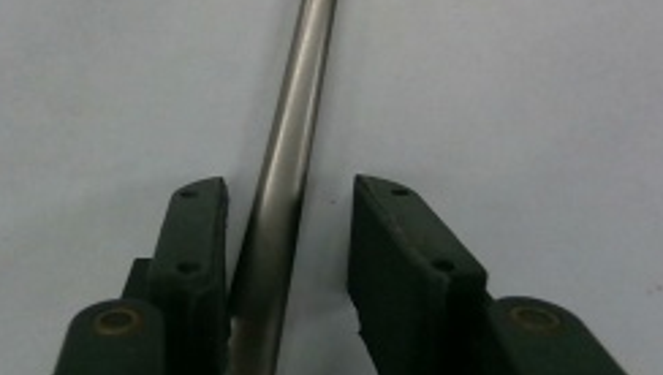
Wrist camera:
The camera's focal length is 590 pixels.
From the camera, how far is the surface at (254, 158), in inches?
Around 4.3 inches.

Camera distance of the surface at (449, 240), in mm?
79 millimetres or so.

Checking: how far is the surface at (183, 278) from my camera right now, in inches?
2.8 inches from the camera.

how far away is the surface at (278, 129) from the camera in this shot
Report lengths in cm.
Looks like 11.0 centimetres.

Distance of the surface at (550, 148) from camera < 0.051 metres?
no

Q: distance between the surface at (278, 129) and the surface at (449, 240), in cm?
I'd say 4.4 centimetres.

